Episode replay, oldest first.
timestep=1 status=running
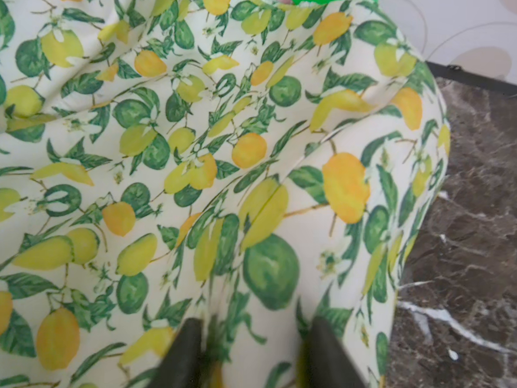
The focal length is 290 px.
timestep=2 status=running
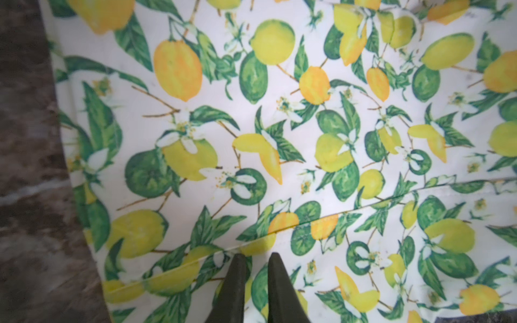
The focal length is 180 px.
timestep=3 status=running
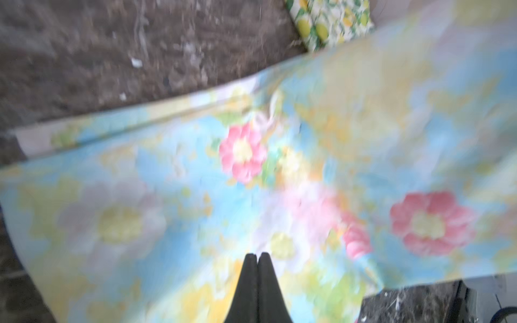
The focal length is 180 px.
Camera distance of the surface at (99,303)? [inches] 4.0in.
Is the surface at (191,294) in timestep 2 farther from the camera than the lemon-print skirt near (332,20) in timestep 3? No.
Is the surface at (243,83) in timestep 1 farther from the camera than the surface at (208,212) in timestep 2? Yes.
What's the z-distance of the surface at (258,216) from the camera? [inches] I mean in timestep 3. 6.0in.
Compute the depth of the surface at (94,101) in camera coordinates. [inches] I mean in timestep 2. 2.8in.
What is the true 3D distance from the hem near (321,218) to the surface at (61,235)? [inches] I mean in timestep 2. 5.1in.
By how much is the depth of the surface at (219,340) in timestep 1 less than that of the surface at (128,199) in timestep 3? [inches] 1.8in.
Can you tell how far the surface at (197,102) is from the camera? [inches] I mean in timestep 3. 6.4in.
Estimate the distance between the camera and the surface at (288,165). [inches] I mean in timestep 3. 6.5in.
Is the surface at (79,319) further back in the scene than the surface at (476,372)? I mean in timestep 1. No.
